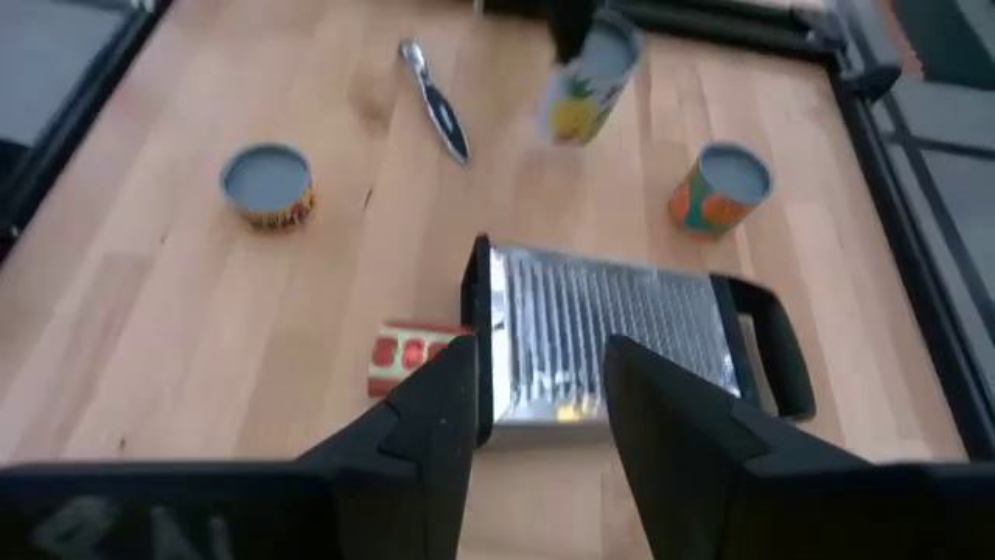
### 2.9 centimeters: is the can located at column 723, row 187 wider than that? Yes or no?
Yes.

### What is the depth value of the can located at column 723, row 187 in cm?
I'd estimate 40.2 centimeters.

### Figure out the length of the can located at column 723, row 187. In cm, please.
around 8.2 centimeters

